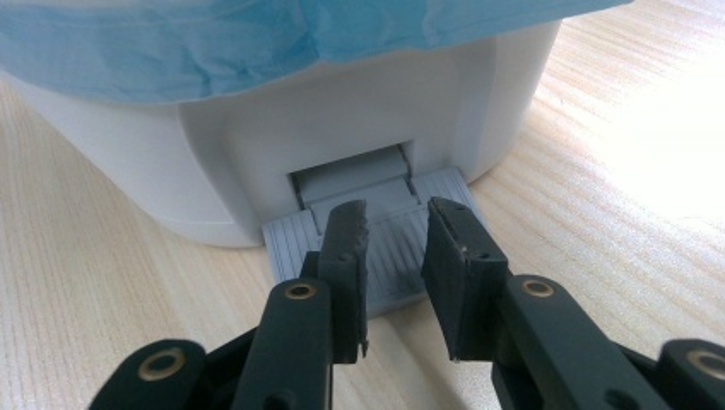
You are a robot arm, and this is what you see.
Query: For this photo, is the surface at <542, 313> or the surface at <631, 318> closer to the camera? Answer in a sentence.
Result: The nearer one is the surface at <542, 313>.
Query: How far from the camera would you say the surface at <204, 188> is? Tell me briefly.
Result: Estimated at 104 millimeters.
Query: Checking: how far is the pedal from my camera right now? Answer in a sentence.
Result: That's 106 millimeters.
